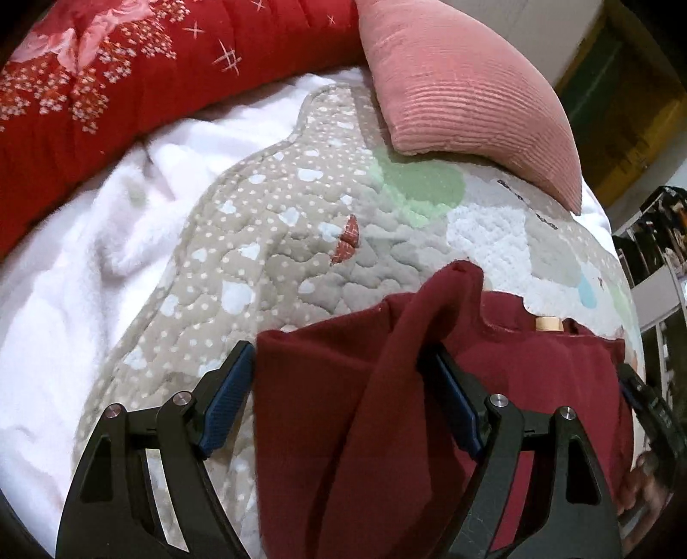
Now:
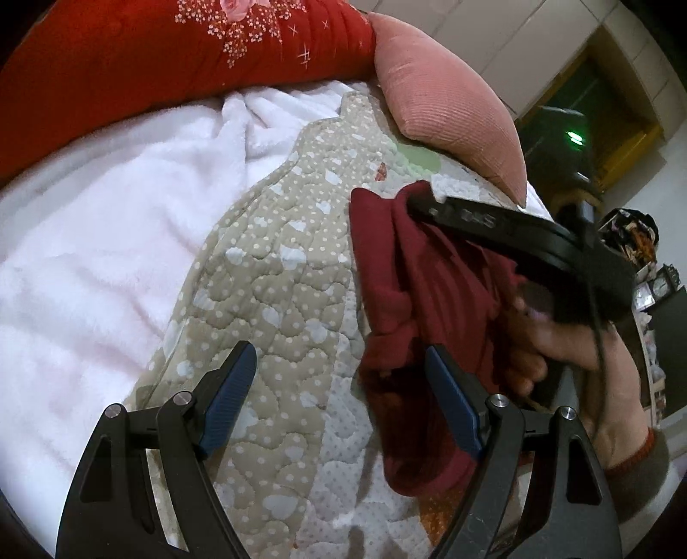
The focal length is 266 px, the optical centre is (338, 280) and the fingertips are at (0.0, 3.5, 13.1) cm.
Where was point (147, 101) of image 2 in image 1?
[19, 226]
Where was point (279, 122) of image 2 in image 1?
[177, 188]
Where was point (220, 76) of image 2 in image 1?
[89, 148]
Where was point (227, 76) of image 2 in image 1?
[101, 142]
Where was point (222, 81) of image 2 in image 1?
[98, 151]
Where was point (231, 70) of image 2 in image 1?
[99, 135]
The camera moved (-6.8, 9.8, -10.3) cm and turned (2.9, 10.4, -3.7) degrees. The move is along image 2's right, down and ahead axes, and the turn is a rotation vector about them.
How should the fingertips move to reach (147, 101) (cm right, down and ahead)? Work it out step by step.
In image 1: (19, 226)
Lens distortion: too large to triangulate
Depth by eye ≈ 13.6 cm
Right of the camera ≈ -15.6 cm
Down from the camera ≈ -14.6 cm
Offset = (right, down, depth) - fingertips = (-15.6, -14.6, 13.6) - (0.0, 3.5, 13.1) = (-15.6, -18.1, 0.5) cm
If I closed now, would that point be between the fingertips? no
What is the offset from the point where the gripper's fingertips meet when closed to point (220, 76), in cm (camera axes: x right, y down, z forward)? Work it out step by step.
In image 1: (89, 148)
Lens distortion: too large to triangulate
Depth by eye ≈ 17.6 cm
Right of the camera ≈ -11.2 cm
Down from the camera ≈ -19.3 cm
Offset = (right, down, depth) - fingertips = (-11.2, -19.3, 17.6) - (0.0, 3.5, 13.1) = (-11.2, -22.8, 4.5) cm
If I closed now, would that point be between the fingertips? no
